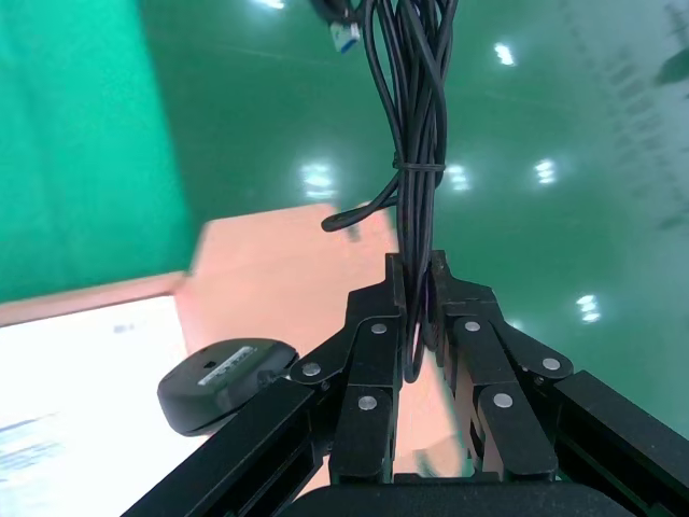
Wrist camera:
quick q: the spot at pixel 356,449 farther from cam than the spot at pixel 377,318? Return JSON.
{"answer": false}

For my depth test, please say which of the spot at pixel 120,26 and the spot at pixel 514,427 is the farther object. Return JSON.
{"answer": "spot at pixel 120,26"}

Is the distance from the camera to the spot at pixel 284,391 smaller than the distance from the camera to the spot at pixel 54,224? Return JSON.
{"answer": true}

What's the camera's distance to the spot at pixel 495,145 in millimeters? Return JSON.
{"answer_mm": 684}

